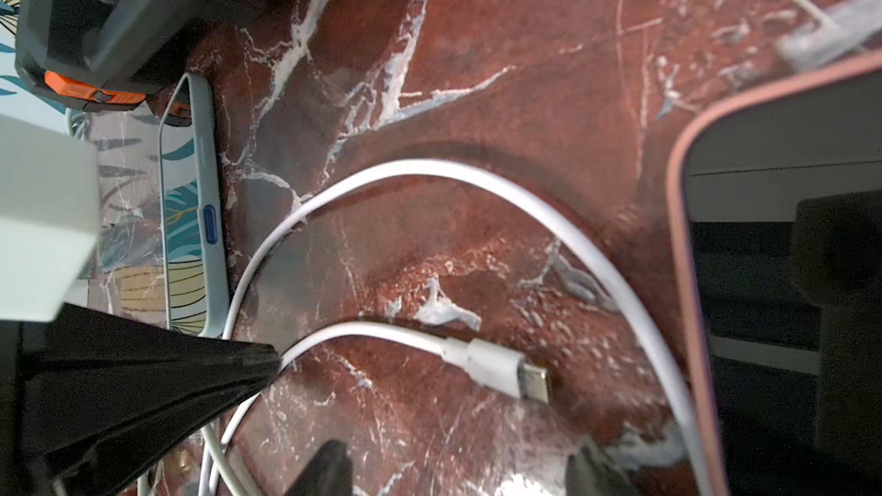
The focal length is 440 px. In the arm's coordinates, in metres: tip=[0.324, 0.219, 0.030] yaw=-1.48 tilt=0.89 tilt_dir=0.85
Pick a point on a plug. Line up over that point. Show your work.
Plug: pixel (510, 366)
Going straight down, the gripper lands at: (514, 437)
Error right in the image ≈ 0.002 m
Error up in the image ≈ 0.017 m
Image right, in the arm's axes = (cos(yaw), sin(yaw)) = (cos(-1.48), sin(-1.48)) = (0.091, -0.996)
Image up, in the arm's axes = (-sin(yaw), cos(yaw)) = (0.996, 0.091)
Move = error right × image right + error up × image up = 0.002 × (0.091, -0.996) + 0.017 × (0.996, 0.091) = (0.017, 0.000) m
New position = tip + move = (0.324, 0.219) + (0.017, 0.000) = (0.341, 0.219) m
Length of the move = √(0.017² + 0.000²) = 0.017 m
Lined up already (within 0.02 m)? 0.017 < 0.02, so yes
